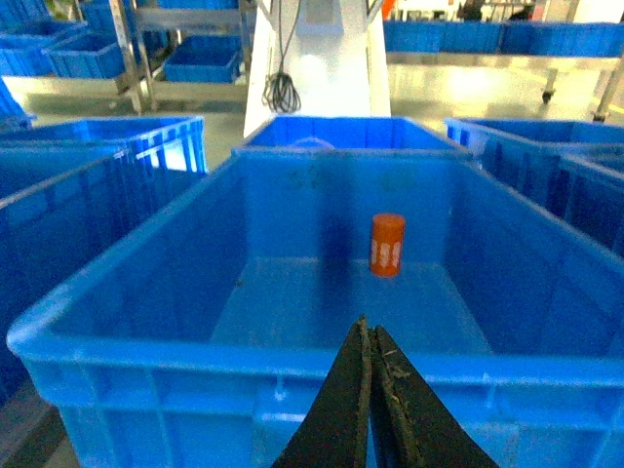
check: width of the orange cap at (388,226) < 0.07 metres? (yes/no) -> Yes.
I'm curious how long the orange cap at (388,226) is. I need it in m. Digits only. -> 0.088
